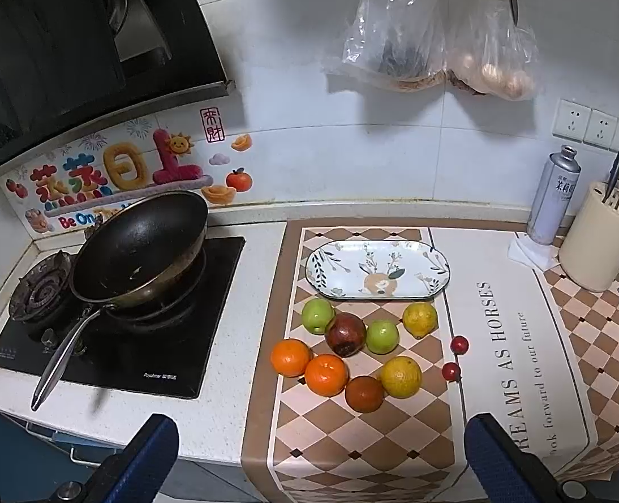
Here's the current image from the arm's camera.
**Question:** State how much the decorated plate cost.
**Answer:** Can't tell from the photo.

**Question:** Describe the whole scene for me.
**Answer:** This is a kitchen counter with a black gas stove and a wok on the left, and a patterned mat on the right holding assorted fruit and a decorated plate. A tall metallic can and a beige container stand near the tiled wall, and plastic bags hang above. Two dark gripper fingers show at the bottom edge.

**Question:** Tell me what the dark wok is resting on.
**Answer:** The wok is resting on the black gas stove.

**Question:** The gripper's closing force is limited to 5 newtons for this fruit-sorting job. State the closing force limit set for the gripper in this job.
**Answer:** The gripper's closing force limit is 5 newtons.

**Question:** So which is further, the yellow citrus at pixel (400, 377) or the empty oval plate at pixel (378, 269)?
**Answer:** The empty oval plate.

